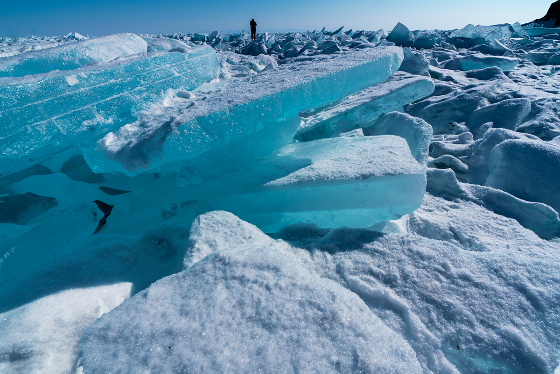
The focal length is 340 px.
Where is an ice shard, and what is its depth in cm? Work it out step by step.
Pixel: (241, 114)
Edge pixels: (93, 168), (402, 55)
Apparent size = √((402 - 93)² + (168 - 55)²) = 329 px
Real size ≈ 170.0 cm
Distance = focal length · real size / apparent size = 340 · 170.0 / 329 = 175.7 cm
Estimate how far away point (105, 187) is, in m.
2.047
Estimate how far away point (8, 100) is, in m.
1.722
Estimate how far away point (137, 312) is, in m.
1.114
